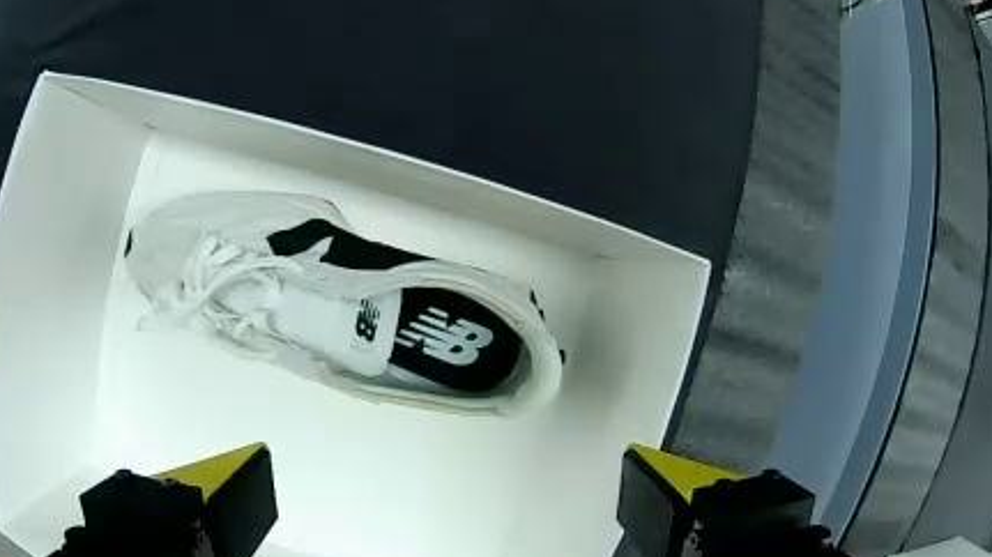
Estimate the shoe seen at (x=261, y=270)'s real width, not how big it looks in the image. Roughly is fine.
Answer:
3 inches.
How far is the shoebox seen at (x=436, y=551) to the shoe seen at (x=261, y=270)? Roughly is fine.
Answer:
10 inches.
Work out which of the shoe seen at (x=261, y=270) and the shoebox seen at (x=436, y=551) is closer to the camera.
Answer:
The shoe.
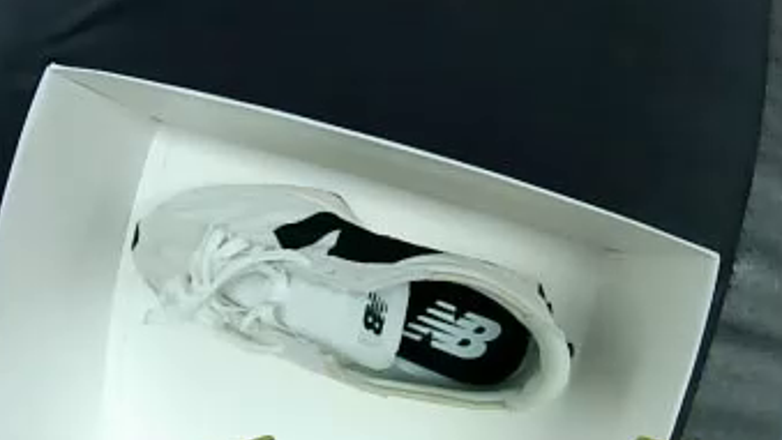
How far is the shoe seen at (x=273, y=268) to the tongue seen at (x=356, y=325)? Roughly is fine.
Answer:
2 inches.
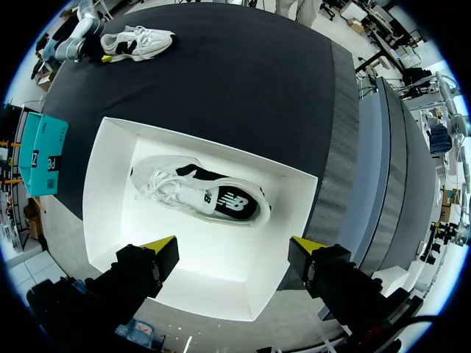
How far is the shoebox seen at (x=231, y=268) to the shoe seen at (x=174, y=180)? Roughly is fine.
Answer:
10 inches.
